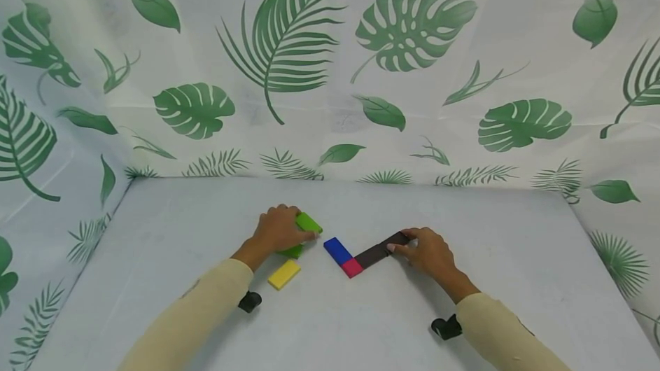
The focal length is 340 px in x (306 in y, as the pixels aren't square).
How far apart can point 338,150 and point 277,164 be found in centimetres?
14.3

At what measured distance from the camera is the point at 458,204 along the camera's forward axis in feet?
2.55

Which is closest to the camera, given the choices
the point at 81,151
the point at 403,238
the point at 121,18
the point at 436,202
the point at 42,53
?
the point at 42,53

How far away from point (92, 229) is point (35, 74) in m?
0.32

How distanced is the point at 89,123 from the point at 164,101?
0.13 metres

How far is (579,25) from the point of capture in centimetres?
45.4

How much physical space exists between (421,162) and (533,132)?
0.669 feet

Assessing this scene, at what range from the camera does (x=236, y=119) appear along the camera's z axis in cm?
65.6

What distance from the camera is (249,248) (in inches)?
21.52

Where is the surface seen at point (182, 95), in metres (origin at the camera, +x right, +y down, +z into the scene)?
(-0.258, -0.174, 0.577)

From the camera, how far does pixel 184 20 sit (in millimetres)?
481

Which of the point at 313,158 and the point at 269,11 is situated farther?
the point at 313,158

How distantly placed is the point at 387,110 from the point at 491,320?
0.39 m

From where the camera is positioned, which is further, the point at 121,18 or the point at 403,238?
the point at 403,238

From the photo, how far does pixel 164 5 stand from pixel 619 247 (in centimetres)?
90.6

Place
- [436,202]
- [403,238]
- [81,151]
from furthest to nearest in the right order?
1. [436,202]
2. [403,238]
3. [81,151]

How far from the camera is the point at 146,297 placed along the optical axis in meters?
0.59

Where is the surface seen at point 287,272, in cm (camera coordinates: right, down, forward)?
(-8.0, 18.2, 63.2)

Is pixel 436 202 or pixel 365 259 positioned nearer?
pixel 365 259

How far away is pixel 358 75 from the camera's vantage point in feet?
1.77

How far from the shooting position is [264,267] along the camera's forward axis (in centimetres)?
63.4

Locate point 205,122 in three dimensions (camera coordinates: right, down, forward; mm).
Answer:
(-243, -137, 646)

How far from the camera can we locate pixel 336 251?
2.188 ft
